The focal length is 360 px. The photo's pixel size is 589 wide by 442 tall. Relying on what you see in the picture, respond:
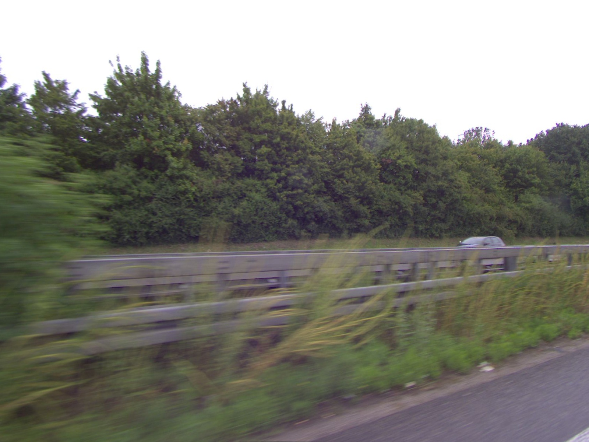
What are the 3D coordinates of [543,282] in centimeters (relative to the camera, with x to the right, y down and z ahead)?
(399, 94, 595)

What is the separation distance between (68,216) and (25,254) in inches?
25.5

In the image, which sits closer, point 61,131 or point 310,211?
point 61,131

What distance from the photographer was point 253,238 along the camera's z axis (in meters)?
29.4

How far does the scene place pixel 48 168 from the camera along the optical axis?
21502mm

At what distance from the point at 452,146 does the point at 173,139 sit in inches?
1761

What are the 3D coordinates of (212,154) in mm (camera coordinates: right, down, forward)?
(-6294, -4942, 27718)

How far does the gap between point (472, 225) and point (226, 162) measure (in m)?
31.9

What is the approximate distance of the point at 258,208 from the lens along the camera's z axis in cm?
2902

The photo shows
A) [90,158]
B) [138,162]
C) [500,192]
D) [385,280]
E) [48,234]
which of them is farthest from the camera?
[500,192]

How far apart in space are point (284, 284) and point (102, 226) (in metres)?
2.64

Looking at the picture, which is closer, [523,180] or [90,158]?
[90,158]

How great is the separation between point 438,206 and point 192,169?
88.5 ft

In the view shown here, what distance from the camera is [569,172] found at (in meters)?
59.8

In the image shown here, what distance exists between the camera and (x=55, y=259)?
9.28 feet

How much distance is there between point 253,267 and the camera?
12.8ft

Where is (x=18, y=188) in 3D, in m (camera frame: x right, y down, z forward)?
(-2.17, -0.25, 2.78)

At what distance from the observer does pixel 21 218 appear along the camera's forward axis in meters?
2.78

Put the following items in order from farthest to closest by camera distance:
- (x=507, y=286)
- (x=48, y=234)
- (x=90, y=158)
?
1. (x=90, y=158)
2. (x=507, y=286)
3. (x=48, y=234)

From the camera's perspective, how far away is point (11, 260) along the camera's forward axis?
2546 mm

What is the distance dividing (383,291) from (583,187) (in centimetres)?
6998

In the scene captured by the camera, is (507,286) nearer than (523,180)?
Yes

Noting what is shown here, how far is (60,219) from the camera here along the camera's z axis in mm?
3168
